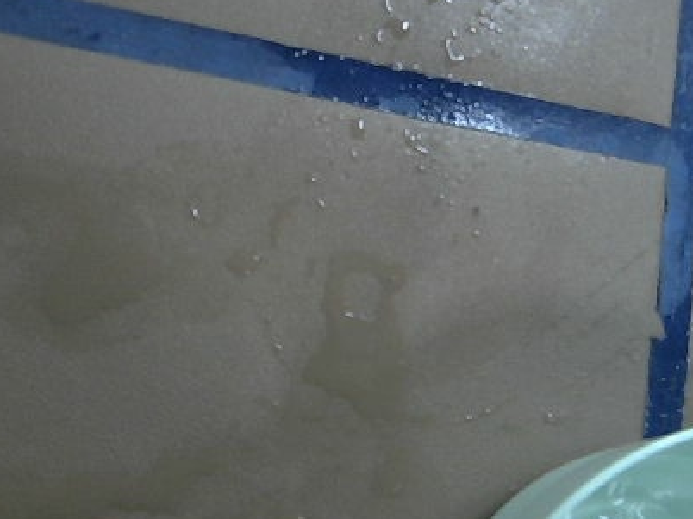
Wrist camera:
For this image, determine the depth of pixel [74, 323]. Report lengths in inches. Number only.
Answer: 6
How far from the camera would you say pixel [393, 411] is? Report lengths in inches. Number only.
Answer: 7
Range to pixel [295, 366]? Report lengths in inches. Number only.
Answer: 7
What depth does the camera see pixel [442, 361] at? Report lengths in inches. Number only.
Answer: 7
